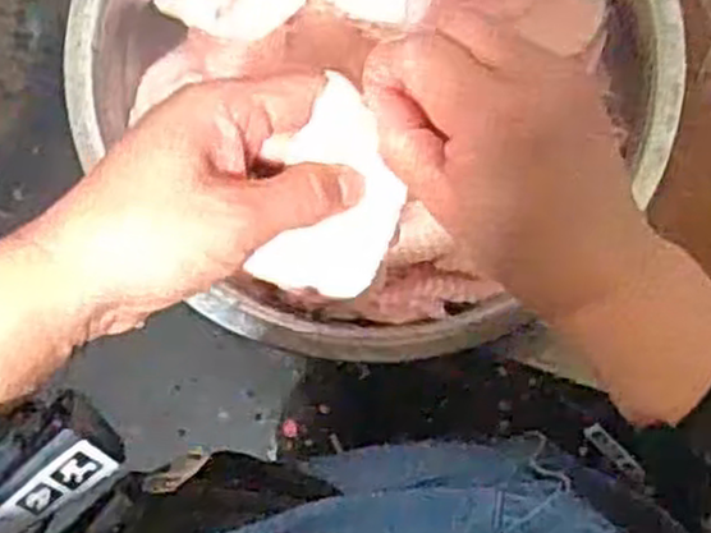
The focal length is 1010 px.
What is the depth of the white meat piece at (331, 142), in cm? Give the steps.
Endpoints: (329, 73), (329, 300)
True span ≈ 8.9 cm
Span in pixels = 300 − 73 = 227 px
Depth = focal length × true span ÷ span in pixels = 1010 × 8.9 ÷ 227 = 39.6 cm
